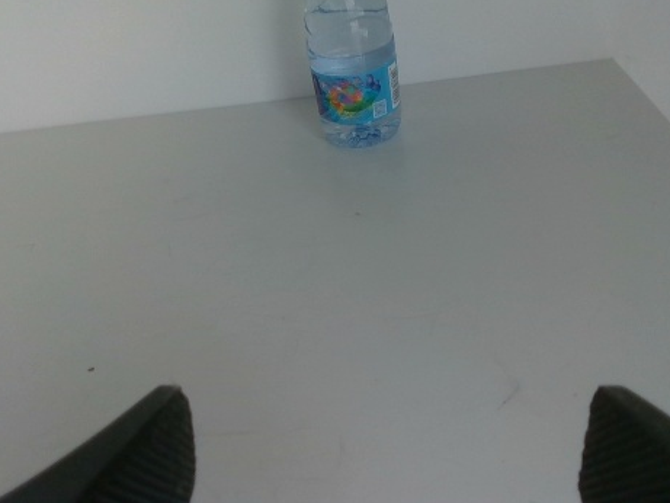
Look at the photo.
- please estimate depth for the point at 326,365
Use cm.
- 32.9 centimetres
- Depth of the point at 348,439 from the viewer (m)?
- 0.290 metres
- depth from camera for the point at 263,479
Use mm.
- 280 millimetres
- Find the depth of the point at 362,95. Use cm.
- 48.9 centimetres
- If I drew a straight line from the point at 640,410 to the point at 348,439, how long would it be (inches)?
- 7.9 inches
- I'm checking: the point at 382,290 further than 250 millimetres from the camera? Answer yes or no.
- yes
